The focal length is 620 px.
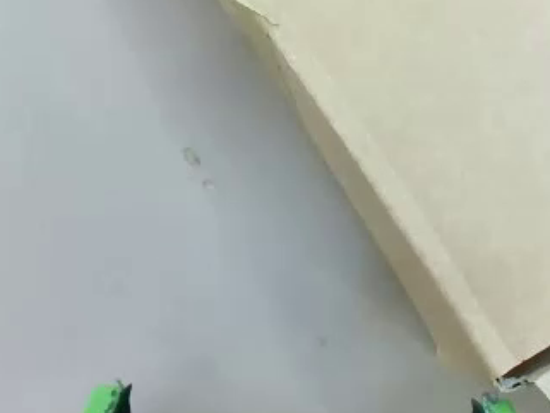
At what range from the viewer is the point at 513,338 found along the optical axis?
12.1cm

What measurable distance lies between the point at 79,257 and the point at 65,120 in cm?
6.1

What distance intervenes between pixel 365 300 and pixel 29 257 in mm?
142

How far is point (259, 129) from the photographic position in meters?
0.248

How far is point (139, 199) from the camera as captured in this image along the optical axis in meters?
0.250

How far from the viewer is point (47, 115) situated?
0.262 meters

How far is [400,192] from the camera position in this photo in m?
0.129

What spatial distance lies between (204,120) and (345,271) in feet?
0.272

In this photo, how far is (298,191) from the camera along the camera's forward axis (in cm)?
24.2

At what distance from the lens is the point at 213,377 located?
23.4 cm

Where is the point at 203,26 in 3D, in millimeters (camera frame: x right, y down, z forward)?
(-31, -77, 258)

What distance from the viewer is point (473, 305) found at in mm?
123

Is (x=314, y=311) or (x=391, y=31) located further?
(x=314, y=311)

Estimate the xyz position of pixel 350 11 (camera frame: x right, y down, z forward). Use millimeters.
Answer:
(17, -45, 137)

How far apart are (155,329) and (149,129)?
0.270 feet

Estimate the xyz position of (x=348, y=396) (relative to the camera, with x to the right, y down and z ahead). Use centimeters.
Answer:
(2.8, 7.2, 22.6)

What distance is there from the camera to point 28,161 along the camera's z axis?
26.0 cm

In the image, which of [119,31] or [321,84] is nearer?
[321,84]

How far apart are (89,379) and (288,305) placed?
0.288 feet

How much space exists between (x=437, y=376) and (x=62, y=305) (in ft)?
0.505

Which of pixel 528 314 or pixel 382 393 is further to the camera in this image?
pixel 382 393
